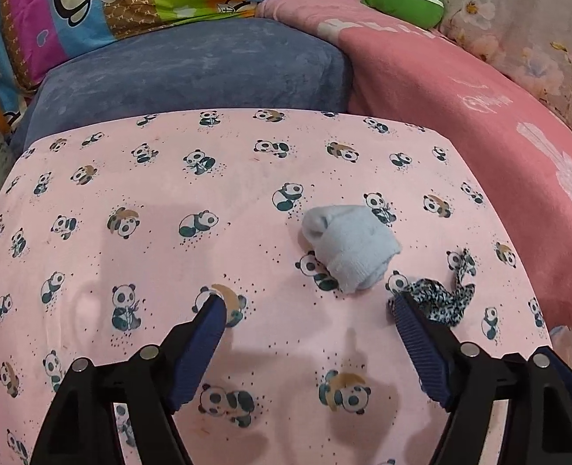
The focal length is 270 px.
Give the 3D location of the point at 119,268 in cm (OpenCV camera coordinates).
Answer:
(-13.0, 2.9, 18.0)

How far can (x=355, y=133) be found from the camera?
300mm

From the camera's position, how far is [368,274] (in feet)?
0.53

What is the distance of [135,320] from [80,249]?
89 millimetres

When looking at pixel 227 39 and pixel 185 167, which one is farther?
pixel 227 39

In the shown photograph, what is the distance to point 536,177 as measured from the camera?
27.1 cm

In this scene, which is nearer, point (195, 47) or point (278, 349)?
point (278, 349)

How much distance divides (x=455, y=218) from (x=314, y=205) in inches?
5.97

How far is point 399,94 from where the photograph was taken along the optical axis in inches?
17.44

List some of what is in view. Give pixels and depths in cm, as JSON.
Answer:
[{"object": "blue-grey cushion", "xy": [191, 73], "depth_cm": 38.7}, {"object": "crumpled black-and-white leopard-print cloth", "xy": [440, 295], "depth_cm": 16.9}, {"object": "rolled pale-blue sock", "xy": [350, 251], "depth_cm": 16.3}, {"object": "pink blanket", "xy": [501, 144], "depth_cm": 30.6}, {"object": "pink panda-print sheet", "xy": [151, 210], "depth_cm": 21.2}]

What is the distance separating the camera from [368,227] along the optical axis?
0.17m

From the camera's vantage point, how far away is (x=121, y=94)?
33.4 centimetres

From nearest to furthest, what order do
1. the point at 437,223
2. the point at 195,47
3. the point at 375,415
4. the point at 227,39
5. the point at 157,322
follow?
the point at 375,415
the point at 157,322
the point at 437,223
the point at 195,47
the point at 227,39

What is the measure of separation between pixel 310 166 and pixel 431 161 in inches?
6.37

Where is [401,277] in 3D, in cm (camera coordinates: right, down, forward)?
(9.1, 3.6, 20.0)

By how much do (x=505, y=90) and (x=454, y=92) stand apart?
0.35 m

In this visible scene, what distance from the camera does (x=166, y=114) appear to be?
29.1 cm

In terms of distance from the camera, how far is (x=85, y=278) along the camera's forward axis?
171 mm
